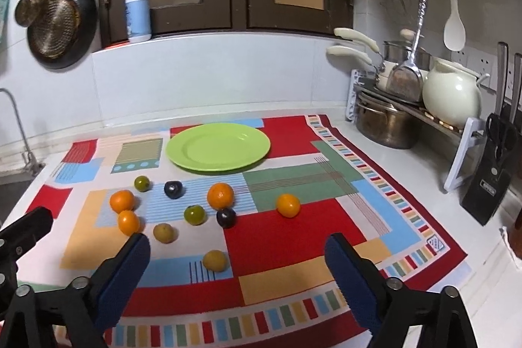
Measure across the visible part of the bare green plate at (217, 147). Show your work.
True size ≈ 21.5 cm
Edge pixels: (165, 150), (270, 145)
Size in the image = √((270 − 165)² + (150 − 145)²) = 105 px
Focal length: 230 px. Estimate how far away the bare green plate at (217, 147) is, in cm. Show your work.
Depth = focal length × true size / size in the image = 230 × 21.5 / 105 = 47.1 cm
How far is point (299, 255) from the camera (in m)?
0.262
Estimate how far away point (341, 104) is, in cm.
64.7
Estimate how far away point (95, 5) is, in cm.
36.8
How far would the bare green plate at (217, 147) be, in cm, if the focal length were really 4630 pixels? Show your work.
Depth = focal length × true size / size in the image = 4630 × 21.5 / 105 = 948.0 cm
